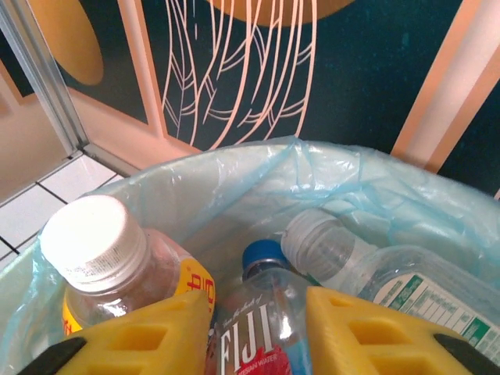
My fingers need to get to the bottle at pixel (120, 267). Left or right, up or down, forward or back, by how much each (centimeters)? It needs 4.6 centimetres left, 0.2 centimetres up and 1.5 centimetres forward.
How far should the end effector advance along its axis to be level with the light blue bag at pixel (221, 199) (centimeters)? That'd be 8.5 centimetres.
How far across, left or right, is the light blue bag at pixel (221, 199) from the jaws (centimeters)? Estimate: 1.8 centimetres left.
